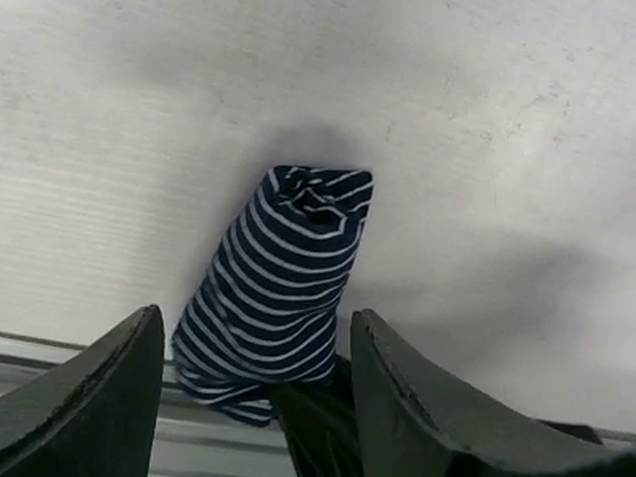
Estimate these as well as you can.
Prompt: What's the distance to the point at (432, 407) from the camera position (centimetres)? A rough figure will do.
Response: 9

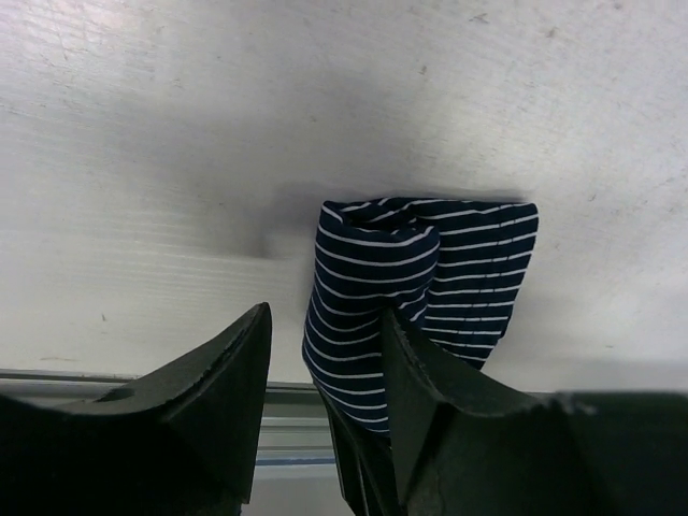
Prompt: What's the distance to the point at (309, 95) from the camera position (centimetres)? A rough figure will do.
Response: 13

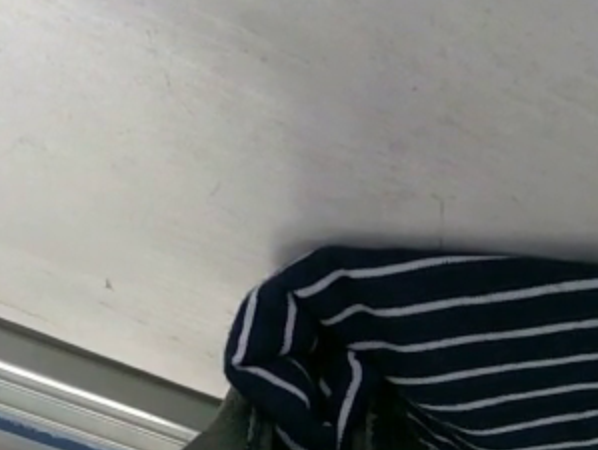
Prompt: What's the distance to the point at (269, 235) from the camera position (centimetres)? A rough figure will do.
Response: 13

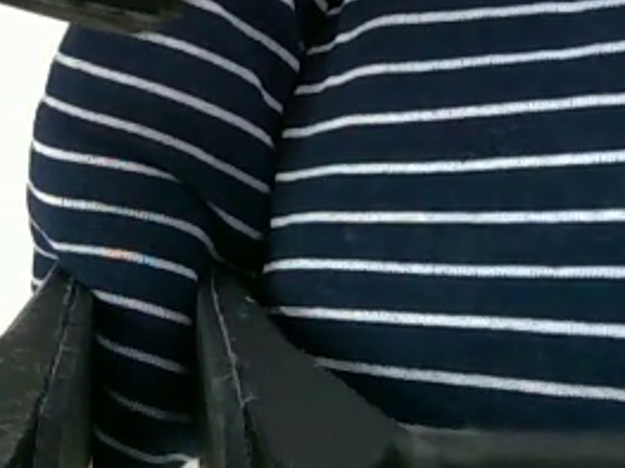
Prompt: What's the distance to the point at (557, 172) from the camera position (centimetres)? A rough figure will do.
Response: 12

